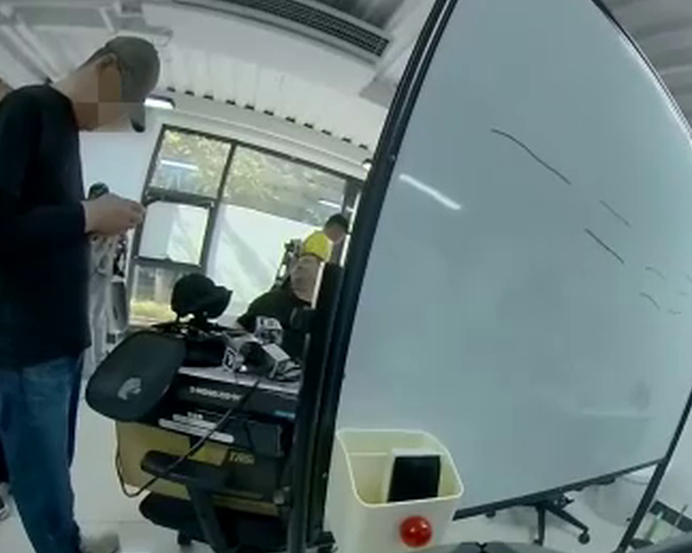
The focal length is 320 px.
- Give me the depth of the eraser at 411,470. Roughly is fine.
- The camera sees the eraser at 411,470 at a depth of 27 centimeters.
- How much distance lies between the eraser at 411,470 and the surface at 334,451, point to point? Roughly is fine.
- The distance from the eraser at 411,470 to the surface at 334,451 is 9 centimeters.
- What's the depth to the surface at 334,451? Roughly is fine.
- Relative to the camera, the surface at 334,451 sits at a depth of 31 centimeters.
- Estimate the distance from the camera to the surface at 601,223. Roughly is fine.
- The camera is separated from the surface at 601,223 by 40 centimeters.
